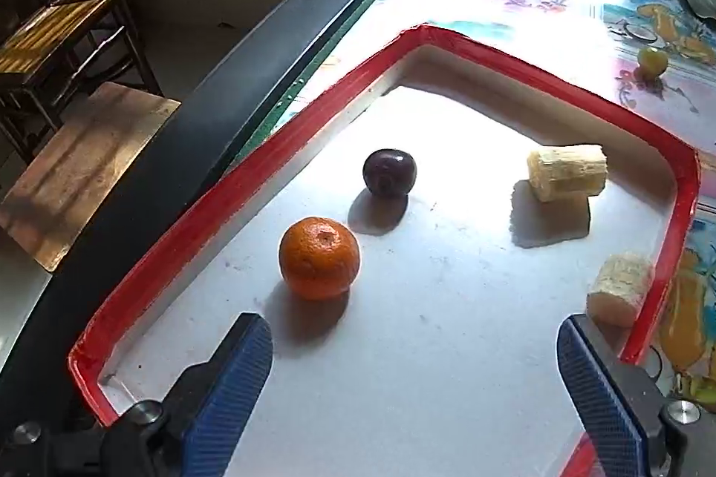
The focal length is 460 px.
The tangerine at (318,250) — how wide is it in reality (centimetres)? 3.4 centimetres
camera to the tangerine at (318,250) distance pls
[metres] 0.185 metres
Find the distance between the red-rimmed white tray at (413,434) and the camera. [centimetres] 16.9 centimetres
